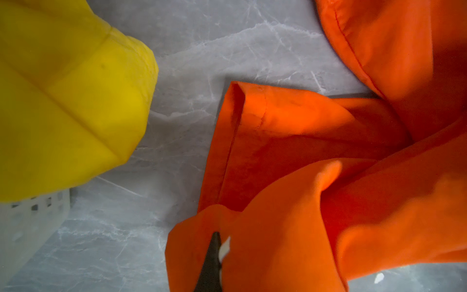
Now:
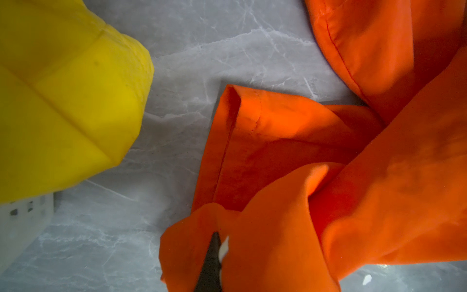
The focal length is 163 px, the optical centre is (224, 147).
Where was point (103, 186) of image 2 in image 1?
[114, 183]
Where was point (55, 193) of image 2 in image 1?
[70, 190]
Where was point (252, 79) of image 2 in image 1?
[257, 75]
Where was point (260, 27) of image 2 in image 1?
[264, 21]
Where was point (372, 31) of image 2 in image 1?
[385, 18]
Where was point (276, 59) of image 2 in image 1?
[282, 53]
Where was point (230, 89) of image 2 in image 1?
[235, 86]
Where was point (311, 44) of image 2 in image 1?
[318, 35]
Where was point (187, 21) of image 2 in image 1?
[191, 19]
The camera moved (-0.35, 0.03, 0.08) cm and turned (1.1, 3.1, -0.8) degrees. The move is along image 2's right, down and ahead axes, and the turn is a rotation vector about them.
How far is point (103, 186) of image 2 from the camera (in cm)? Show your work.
Same point in image 1: (114, 183)
Lens distortion: small
Corrected for the turn = (114, 183) rotated by (-1.1, -3.1, 0.8) degrees = (100, 186)
Disparity in x = 100 - 103 = -3 px, too small to triangulate
Depth by eye ≈ 15.3 cm
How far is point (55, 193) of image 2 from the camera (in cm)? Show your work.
Same point in image 1: (70, 190)
Lens distortion: small
Corrected for the turn = (70, 190) rotated by (-1.1, -3.1, 0.8) degrees = (51, 194)
Disparity in x = 51 - 55 = -4 px, too small to triangulate
Depth by eye ≈ 14.8 cm
